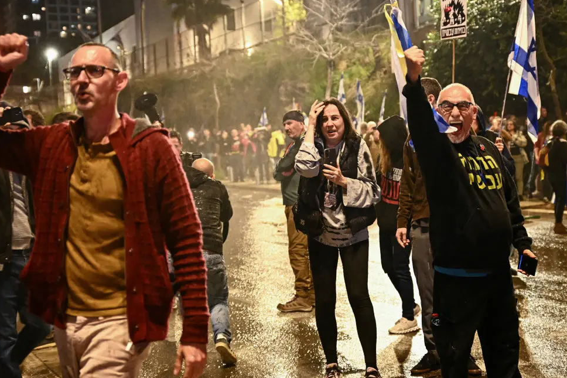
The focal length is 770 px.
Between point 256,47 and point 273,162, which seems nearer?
point 273,162

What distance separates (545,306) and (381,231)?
210 cm

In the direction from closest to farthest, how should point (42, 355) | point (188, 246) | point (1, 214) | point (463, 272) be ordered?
point (188, 246), point (463, 272), point (1, 214), point (42, 355)

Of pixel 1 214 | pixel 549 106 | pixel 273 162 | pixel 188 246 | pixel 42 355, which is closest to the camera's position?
pixel 188 246

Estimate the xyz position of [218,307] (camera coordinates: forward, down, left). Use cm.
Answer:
(671, 104, 57)

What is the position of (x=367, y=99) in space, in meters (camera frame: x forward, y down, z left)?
(31.27, -3.63, -3.43)

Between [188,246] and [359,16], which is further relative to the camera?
[359,16]

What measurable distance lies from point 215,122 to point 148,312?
41.8m

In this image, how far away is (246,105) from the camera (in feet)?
139

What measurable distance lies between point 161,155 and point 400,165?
13.9 feet

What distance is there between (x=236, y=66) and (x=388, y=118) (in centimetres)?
3657

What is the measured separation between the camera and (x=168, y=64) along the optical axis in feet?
180

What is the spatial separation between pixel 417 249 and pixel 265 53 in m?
35.2

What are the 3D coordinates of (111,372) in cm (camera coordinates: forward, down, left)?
(301, 72, 67)

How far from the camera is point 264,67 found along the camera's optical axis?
40.3 meters

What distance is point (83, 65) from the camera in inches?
123

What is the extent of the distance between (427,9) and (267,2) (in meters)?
15.5

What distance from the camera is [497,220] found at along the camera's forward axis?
4162 mm

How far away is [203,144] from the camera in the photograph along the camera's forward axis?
39650 millimetres

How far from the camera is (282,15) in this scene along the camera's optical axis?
1499 inches

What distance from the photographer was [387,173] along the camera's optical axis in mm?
7172

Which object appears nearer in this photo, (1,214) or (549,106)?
(1,214)

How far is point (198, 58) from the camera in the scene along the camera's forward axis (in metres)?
50.2
